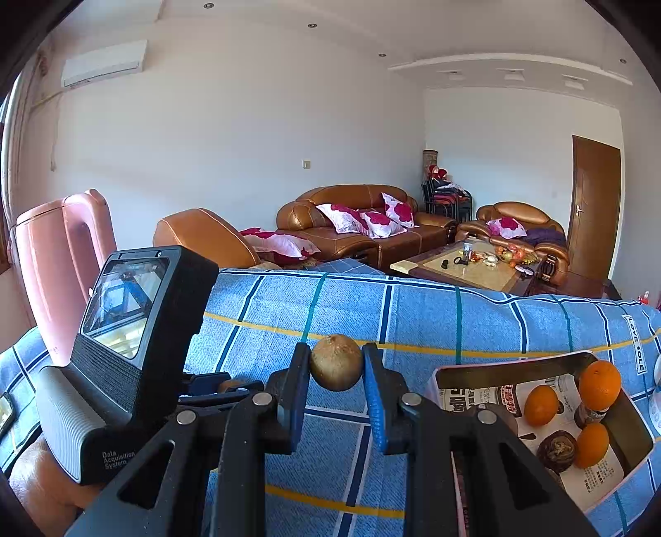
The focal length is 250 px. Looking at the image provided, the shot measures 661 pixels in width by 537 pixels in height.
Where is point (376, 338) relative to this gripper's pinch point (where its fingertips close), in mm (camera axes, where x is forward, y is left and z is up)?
(117, -42, -16)

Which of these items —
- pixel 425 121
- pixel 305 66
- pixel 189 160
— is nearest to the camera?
pixel 189 160

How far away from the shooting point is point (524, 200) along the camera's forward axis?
2867mm

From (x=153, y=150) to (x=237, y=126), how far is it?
794 mm

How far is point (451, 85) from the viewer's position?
293.1 centimetres

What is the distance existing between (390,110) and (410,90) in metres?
0.824

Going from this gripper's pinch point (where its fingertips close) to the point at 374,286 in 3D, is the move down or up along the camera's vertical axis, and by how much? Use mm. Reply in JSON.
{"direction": "up", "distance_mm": 35}

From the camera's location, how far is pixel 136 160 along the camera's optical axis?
1377 mm

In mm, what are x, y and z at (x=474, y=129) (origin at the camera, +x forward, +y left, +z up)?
(3076, -2276, 2502)

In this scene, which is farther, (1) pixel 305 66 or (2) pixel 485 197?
(2) pixel 485 197

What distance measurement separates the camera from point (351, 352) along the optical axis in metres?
0.105

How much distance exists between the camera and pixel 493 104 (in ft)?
8.702

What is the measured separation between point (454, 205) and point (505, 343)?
361.9cm

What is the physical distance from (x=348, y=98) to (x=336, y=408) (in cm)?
333.5

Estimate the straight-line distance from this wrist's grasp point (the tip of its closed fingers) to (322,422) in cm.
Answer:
9.2

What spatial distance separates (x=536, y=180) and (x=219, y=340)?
4260 mm

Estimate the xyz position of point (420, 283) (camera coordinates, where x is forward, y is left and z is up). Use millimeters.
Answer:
(276, -98, 2)

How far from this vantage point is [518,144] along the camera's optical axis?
2.644 m

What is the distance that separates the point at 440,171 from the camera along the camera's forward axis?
11.365 feet

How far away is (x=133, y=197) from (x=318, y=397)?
2167 mm

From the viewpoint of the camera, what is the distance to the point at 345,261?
1500 millimetres

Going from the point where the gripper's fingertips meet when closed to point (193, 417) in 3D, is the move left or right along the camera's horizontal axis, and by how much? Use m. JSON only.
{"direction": "left", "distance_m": 0.043}

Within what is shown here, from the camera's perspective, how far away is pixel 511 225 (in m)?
2.582

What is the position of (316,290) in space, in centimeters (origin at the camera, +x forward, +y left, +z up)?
(28.6, 1.9, -0.6)

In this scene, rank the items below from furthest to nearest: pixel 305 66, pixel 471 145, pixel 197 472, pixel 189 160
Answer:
pixel 471 145, pixel 305 66, pixel 189 160, pixel 197 472

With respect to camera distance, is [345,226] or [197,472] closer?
[197,472]

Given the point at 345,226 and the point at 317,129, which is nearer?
the point at 345,226
